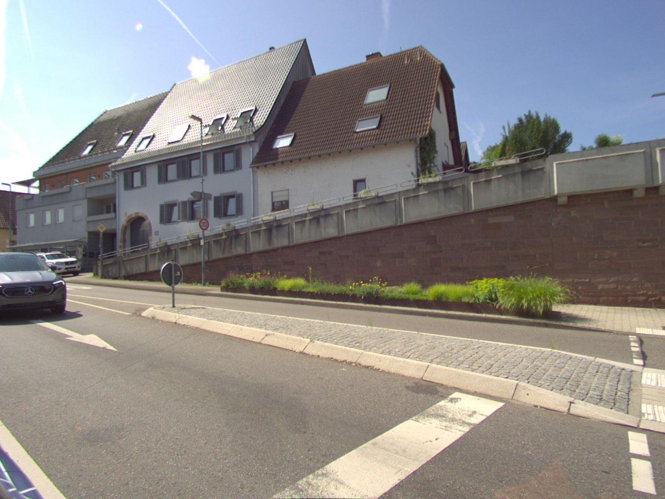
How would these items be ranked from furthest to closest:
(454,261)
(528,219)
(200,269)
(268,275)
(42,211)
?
(42,211) > (200,269) > (268,275) > (454,261) > (528,219)

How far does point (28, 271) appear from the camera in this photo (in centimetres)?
1027

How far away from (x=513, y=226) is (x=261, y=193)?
49.7 feet

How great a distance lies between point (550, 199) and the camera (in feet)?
44.0

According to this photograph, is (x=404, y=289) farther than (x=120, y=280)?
No

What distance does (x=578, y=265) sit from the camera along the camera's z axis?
13.0 metres

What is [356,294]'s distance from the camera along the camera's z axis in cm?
1363

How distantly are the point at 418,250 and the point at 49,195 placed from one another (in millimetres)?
34013

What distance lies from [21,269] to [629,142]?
17158 millimetres

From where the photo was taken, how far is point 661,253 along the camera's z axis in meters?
12.0

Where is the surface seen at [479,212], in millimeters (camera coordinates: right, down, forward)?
(5072, -1232, 14439)

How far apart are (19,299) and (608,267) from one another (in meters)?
16.0

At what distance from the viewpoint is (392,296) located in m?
12.9

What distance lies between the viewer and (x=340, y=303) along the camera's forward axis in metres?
13.3

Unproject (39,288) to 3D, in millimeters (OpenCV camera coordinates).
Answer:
(-7181, 928, 9984)

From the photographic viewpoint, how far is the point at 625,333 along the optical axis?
8792 mm

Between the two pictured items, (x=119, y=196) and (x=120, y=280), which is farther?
(x=119, y=196)

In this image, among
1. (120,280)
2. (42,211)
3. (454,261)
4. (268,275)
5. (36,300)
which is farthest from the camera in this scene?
(42,211)

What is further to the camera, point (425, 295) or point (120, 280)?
point (120, 280)

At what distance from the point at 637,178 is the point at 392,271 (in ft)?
26.3

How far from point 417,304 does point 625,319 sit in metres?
5.08

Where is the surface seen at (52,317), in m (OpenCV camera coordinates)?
(-6.64, 1.57, 9.68)

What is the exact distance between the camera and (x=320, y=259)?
17.6m
